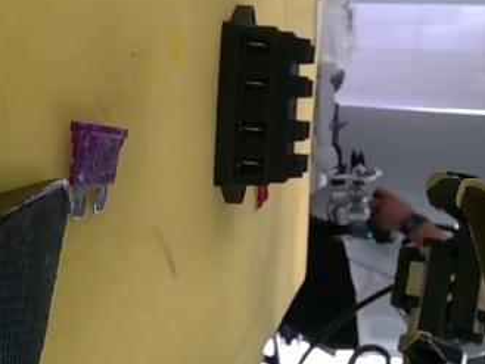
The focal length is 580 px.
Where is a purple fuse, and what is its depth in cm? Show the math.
Position in the image: (96, 152)
Edges: (96, 213), (98, 125)
Size in the image = sqrt((98 - 96)^2 + (213 - 125)^2) = 88 px
Actual size ≈ 2.1 cm
Depth = focal length * actual size / size in the image = 580 * 2.1 / 88 = 13.8 cm
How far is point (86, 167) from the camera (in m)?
0.125
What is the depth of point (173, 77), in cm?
18.7
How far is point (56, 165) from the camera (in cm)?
11.6
